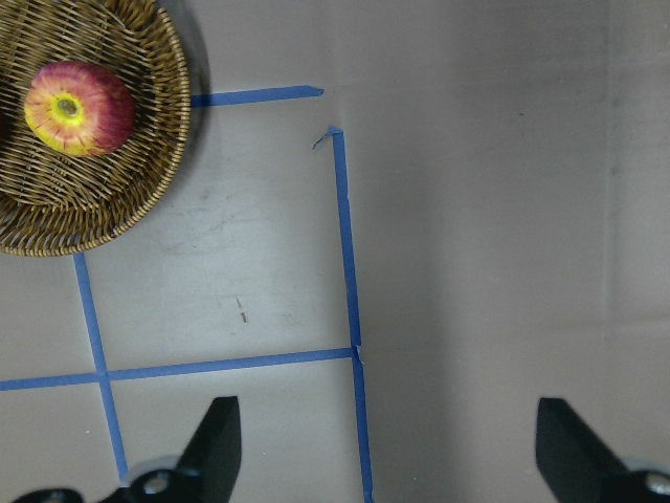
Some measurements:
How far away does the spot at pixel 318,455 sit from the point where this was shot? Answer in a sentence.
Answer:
In camera coordinates, the spot at pixel 318,455 has a depth of 0.474m.
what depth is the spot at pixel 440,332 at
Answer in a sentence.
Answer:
The range from the camera to the spot at pixel 440,332 is 0.453m.
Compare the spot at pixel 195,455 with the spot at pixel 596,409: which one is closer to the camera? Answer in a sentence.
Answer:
Of the spot at pixel 195,455 and the spot at pixel 596,409, the one in front from the camera's view is the spot at pixel 195,455.
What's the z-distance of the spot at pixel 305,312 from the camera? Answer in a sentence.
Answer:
The range from the camera to the spot at pixel 305,312 is 0.443m.
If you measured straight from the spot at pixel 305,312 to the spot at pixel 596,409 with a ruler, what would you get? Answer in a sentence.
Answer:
The estimated distance from the spot at pixel 596,409 to the spot at pixel 305,312 is 0.303m.
